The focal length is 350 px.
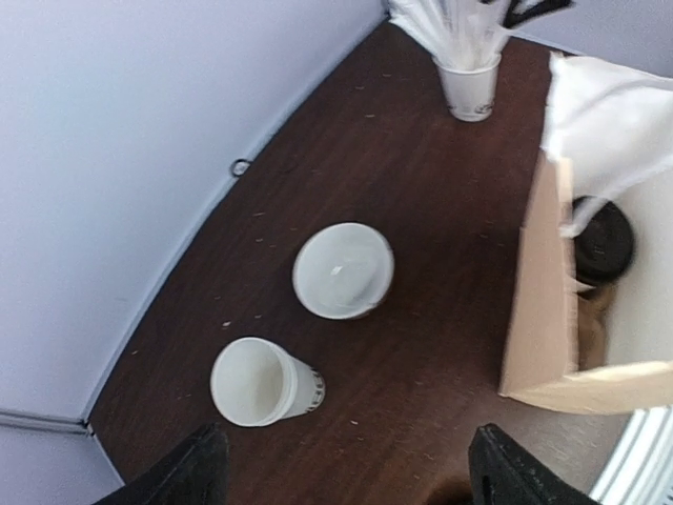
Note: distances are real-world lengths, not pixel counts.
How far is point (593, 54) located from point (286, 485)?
3.007 ft

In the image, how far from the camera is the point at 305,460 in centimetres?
39.1

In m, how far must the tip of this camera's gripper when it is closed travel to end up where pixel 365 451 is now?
0.329

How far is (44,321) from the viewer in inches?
17.11

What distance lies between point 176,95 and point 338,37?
393mm

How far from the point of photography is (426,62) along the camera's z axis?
23.26 inches

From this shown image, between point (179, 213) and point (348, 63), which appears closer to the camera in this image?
point (179, 213)

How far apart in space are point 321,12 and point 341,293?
0.579m

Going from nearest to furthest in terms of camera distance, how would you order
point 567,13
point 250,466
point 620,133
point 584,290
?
point 620,133, point 584,290, point 250,466, point 567,13

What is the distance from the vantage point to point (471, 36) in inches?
14.83

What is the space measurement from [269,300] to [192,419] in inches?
8.61

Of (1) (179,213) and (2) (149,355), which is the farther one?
(1) (179,213)

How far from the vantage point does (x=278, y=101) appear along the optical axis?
2.110 ft

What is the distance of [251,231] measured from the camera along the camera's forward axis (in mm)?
555

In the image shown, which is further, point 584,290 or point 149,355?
point 149,355

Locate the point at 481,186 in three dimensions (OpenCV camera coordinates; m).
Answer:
(0.187, -0.105, 0.459)

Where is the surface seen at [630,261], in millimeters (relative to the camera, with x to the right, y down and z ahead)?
(259, -1, 251)

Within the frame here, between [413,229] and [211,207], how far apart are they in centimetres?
37.4

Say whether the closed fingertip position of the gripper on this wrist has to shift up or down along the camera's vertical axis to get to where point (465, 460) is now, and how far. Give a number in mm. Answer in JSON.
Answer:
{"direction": "down", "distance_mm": 167}

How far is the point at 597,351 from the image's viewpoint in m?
0.304

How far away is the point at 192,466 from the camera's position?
0.237ft

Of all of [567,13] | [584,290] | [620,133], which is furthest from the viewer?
[567,13]

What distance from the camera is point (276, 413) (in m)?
0.305

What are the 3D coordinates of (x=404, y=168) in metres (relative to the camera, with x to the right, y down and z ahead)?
(0.087, -0.139, 0.509)

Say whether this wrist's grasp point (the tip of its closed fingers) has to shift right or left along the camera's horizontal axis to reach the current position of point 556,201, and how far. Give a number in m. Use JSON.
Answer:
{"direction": "right", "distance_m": 0.115}

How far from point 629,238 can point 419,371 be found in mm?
271

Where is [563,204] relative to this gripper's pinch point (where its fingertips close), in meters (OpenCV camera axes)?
(0.114, -0.083, 0.068)
